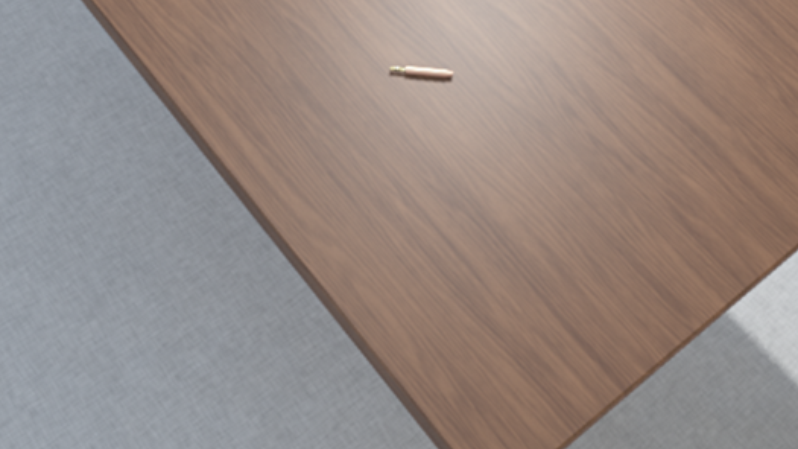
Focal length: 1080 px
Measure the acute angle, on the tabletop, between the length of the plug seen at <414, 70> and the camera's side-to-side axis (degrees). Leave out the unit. 4
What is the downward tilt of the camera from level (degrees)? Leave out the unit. 63
